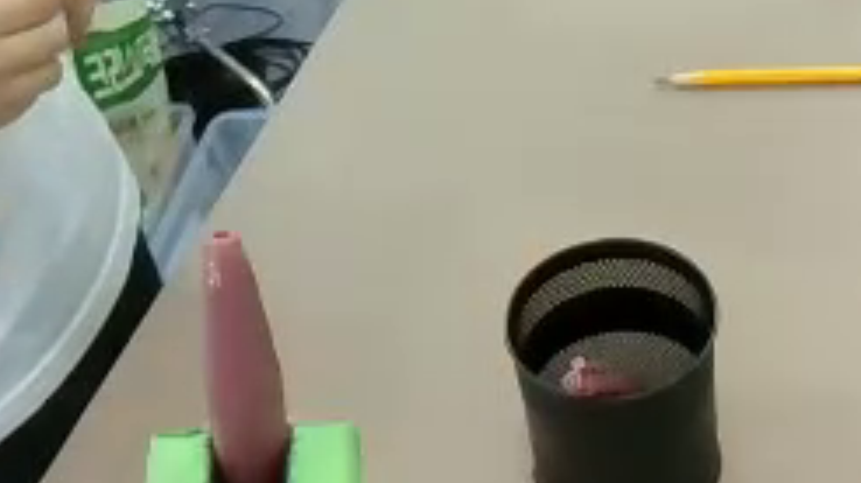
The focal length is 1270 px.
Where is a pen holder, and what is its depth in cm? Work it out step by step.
Pixel: (610, 323)
Edges: (524, 394), (713, 389)
Size in pixels = √((713 − 524)² + (394 − 389)²) = 189 px
True size ≈ 7.3 cm
Depth = focal length × true size / size in pixels = 1270 × 7.3 / 189 = 49.1 cm
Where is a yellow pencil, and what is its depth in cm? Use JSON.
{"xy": [782, 75], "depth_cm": 68.7}
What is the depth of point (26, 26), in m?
0.579
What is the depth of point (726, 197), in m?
0.636
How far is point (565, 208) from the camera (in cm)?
66.6
